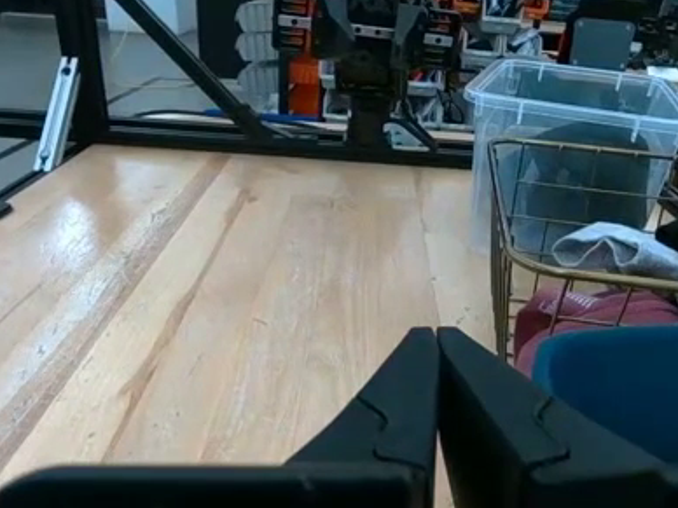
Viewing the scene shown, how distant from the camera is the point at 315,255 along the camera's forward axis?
51.1cm

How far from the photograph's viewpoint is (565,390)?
0.19 m

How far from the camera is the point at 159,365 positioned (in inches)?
14.47

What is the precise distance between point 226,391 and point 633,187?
0.35 metres

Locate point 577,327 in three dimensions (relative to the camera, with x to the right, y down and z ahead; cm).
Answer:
(13.4, 4.1, 30.8)

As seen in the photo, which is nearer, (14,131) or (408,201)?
(408,201)

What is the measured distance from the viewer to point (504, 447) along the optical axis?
2.47 inches

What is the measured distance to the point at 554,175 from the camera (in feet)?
1.50

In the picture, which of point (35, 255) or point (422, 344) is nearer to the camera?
point (422, 344)

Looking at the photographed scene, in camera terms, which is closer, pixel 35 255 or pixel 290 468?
pixel 290 468

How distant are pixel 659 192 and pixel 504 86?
7.75 inches

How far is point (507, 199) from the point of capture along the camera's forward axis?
0.48 meters

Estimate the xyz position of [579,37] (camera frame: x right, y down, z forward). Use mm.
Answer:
(921, -829, 2095)

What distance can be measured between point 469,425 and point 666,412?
16.1 cm

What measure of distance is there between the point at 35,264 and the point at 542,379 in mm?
432

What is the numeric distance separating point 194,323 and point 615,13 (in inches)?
91.59

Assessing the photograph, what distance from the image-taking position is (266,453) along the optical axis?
305 mm

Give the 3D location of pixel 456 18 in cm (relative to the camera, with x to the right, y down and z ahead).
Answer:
(11.8, -23.5, 55.5)

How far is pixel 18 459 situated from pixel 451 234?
0.40 meters

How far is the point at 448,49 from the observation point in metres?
0.56

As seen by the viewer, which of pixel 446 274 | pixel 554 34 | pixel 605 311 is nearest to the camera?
pixel 605 311

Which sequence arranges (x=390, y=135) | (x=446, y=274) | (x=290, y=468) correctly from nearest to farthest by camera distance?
(x=290, y=468) → (x=446, y=274) → (x=390, y=135)

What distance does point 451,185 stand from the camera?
0.69 metres
